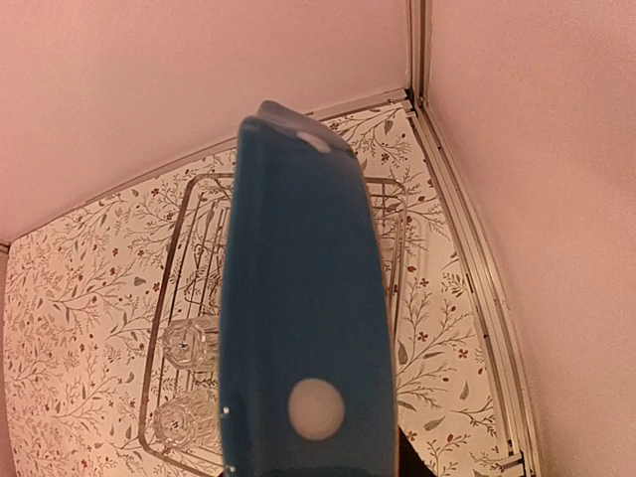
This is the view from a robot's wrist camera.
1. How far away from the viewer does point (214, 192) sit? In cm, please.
Point (214, 192) sits about 58.0 centimetres away.
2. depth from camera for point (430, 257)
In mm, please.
Looks like 466 millimetres.
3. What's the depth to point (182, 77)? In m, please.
Its depth is about 0.460 metres.
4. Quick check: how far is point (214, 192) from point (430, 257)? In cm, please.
Just about 38.0 centimetres.
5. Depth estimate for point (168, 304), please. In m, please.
I'd estimate 0.531 metres.
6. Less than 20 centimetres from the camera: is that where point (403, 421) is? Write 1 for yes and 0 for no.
0
